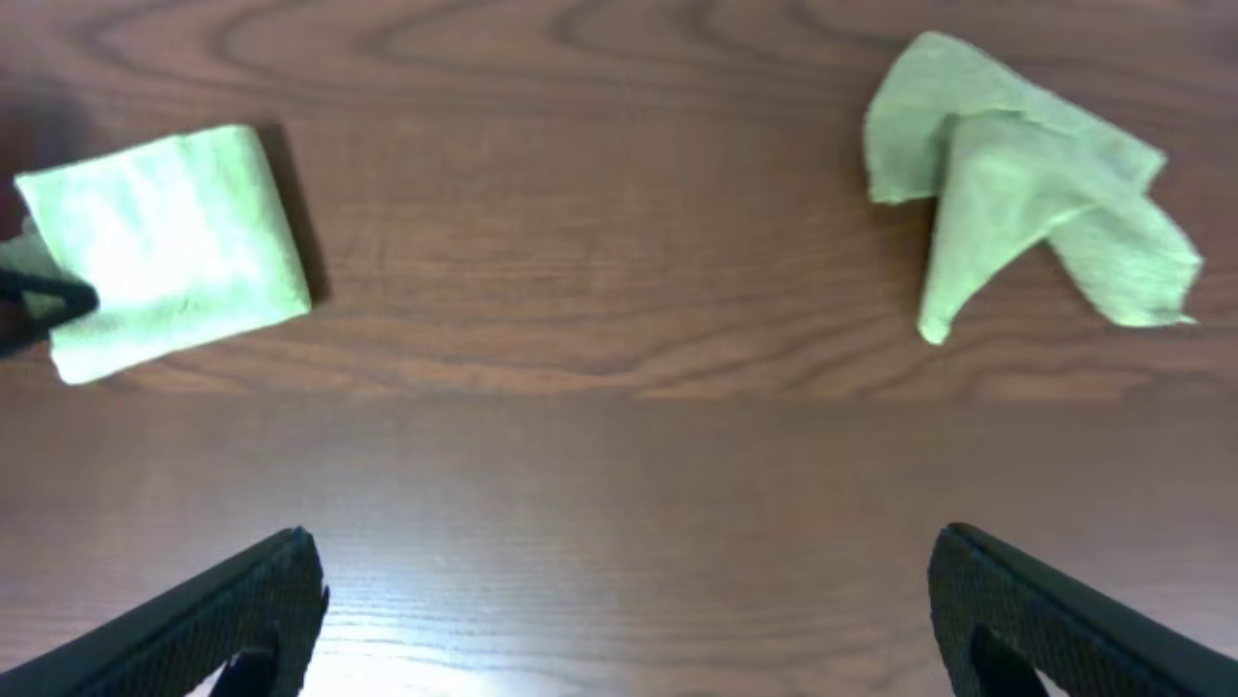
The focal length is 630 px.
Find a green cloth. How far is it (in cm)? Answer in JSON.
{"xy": [1037, 173], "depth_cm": 38.4}
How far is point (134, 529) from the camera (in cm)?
38.5
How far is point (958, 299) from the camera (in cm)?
40.6
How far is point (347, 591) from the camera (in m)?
0.38
